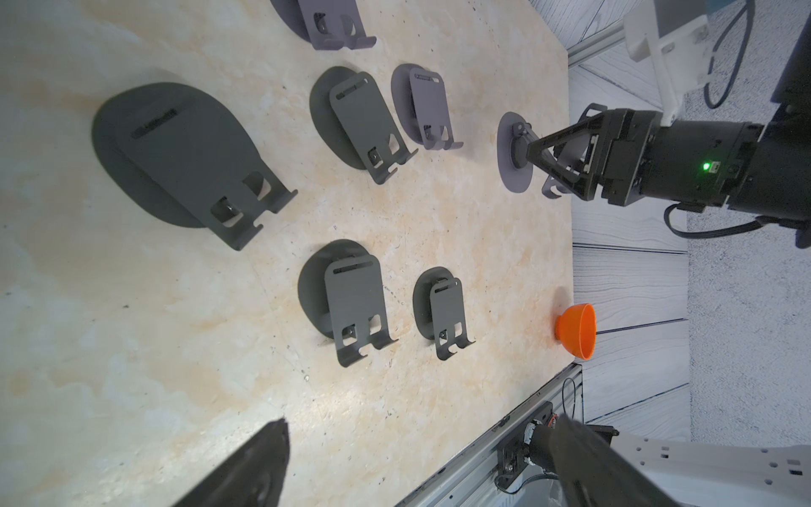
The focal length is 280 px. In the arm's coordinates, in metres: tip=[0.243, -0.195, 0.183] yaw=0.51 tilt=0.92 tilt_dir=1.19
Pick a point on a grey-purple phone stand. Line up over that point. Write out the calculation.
Grey-purple phone stand: at (418, 85)
Where the gripper would land: (257, 350)
Gap right in the picture ≈ 0.148 m
Gap up in the picture ≈ 0.248 m
Picture right, in the arm's axes = (cos(yaw), sin(yaw)) = (cos(0.51), sin(0.51)) = (0.873, 0.488)
Picture up, in the arm's axes = (-sin(yaw), cos(yaw)) = (-0.488, 0.873)
Move = gap right * picture right + gap up * picture up = 0.148 * (0.873, 0.488) + 0.248 * (-0.488, 0.873) = (0.008, 0.289) m
New position = tip + move = (0.243, -0.195) + (0.008, 0.289) = (0.251, 0.094) m
Distance to move = sqrt(0.008^2 + 0.289^2) = 0.289 m
Already lined up (within 0.02 m)? 0.289 >= 0.02, so no
